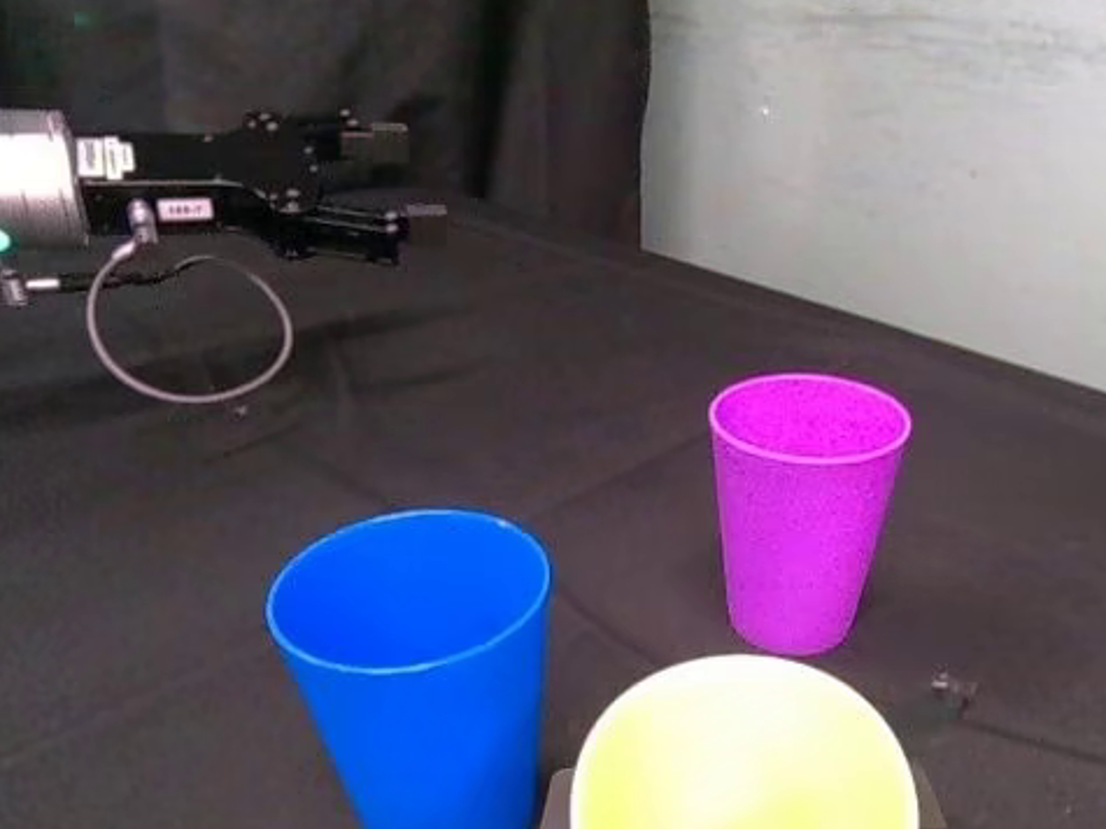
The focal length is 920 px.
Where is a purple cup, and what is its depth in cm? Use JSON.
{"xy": [802, 485], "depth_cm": 26.6}
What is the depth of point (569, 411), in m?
0.477
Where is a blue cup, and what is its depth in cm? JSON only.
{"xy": [408, 618], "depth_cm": 24.9}
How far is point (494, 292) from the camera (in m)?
0.635
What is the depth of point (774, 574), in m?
0.292
